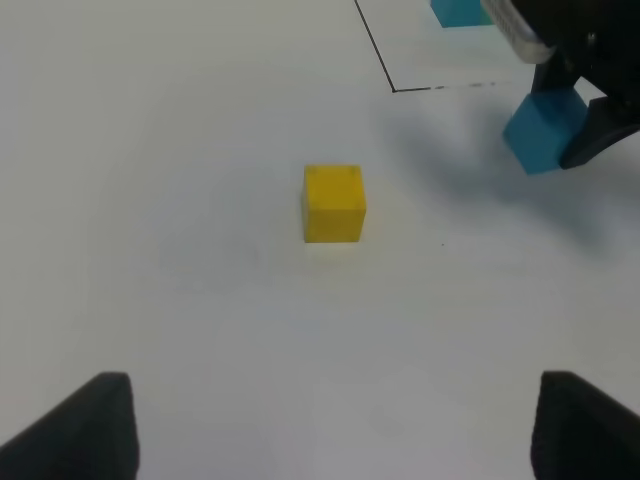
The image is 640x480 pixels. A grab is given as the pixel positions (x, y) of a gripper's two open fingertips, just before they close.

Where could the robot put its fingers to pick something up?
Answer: [[287, 214], [373, 213]]

